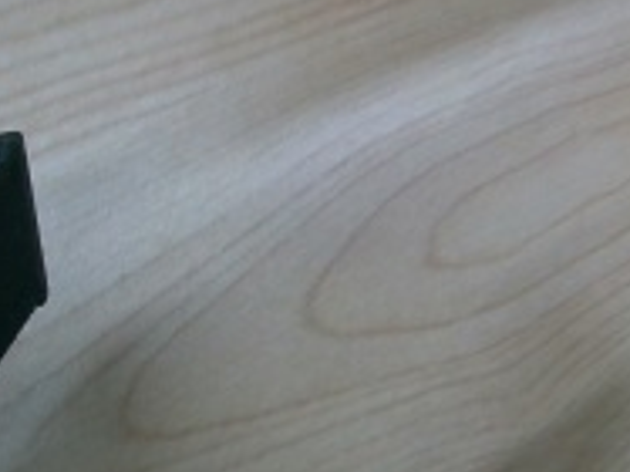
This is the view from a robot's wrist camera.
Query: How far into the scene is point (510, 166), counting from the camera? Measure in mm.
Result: 128 mm
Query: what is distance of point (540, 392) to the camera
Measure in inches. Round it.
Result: 5 in
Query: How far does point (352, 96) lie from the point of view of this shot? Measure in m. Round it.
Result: 0.13 m
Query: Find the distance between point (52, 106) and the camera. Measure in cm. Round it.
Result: 13 cm
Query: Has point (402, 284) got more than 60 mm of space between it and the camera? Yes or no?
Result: Yes
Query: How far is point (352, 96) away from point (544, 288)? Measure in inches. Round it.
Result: 2 in
